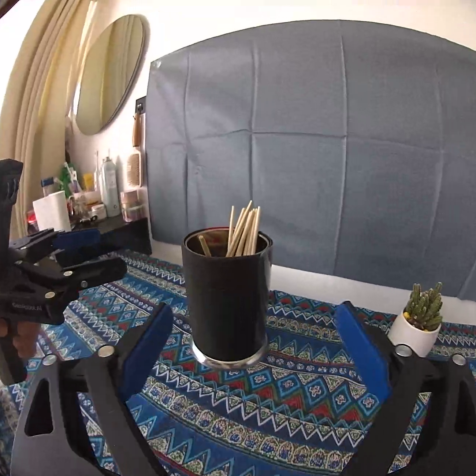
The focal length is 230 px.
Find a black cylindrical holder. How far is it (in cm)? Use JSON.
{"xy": [229, 304], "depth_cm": 23.6}
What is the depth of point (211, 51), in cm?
42.7
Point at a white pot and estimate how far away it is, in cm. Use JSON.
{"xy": [417, 326], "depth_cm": 23.2}
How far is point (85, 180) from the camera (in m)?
0.72
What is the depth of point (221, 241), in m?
0.30
